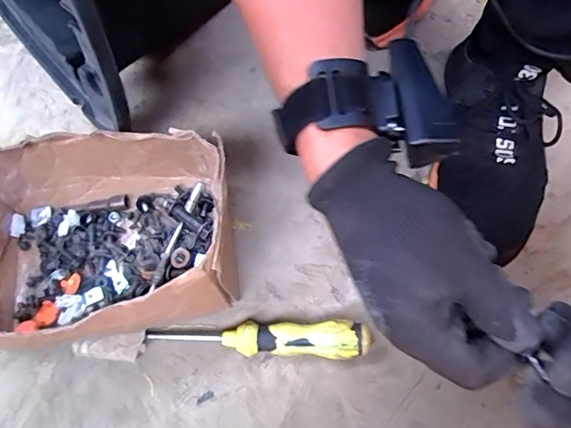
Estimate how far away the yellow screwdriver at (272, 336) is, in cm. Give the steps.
Edges: (146, 339), (371, 339)
Physical size parallel to the image plane ≈ 18.8 cm
Size in pixels = 371 - 146 = 225 px
Focal length ≈ 460 px
Depth = focal length * physical size / size in pixels = 460 * 18.8 / 225 = 38.4 cm
